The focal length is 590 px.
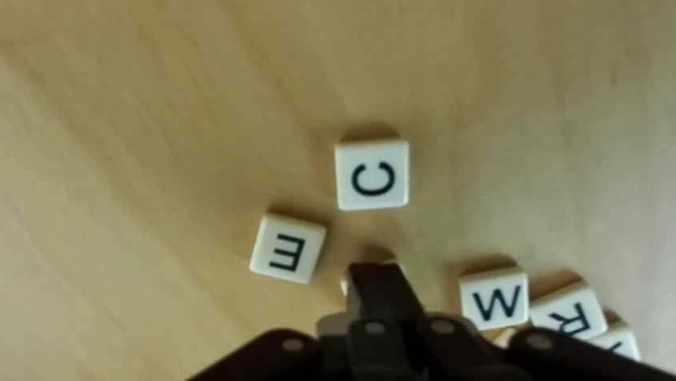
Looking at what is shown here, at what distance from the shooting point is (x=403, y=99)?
154 mm

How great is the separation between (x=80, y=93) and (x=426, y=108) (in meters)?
0.088

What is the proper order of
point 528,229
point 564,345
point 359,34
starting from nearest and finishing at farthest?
point 564,345 → point 359,34 → point 528,229

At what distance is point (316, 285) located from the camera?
0.575ft

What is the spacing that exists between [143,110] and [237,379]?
78 millimetres

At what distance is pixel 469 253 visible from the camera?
17.4 centimetres

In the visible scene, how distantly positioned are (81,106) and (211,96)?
0.111 ft

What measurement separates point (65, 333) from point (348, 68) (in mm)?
120

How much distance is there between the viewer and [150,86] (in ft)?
0.484

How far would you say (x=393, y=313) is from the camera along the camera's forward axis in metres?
0.138

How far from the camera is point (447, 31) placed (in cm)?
14.7

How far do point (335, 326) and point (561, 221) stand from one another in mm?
70

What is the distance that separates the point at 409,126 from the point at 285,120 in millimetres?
32

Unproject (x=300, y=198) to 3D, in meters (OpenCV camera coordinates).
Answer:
(-0.010, 0.002, 0.163)

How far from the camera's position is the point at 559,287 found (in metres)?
0.181

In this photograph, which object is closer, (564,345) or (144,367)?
(564,345)

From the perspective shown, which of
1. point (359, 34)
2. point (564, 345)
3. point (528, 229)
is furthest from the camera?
point (528, 229)

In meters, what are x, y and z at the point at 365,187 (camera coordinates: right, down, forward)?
(0.007, -0.001, 0.158)

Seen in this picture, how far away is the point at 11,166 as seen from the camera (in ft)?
0.503

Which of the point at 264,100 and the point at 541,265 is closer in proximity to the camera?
the point at 264,100

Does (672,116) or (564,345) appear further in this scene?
(672,116)

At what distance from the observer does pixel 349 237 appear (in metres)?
0.169

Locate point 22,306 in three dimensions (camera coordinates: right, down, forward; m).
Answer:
(-0.098, 0.036, 0.172)
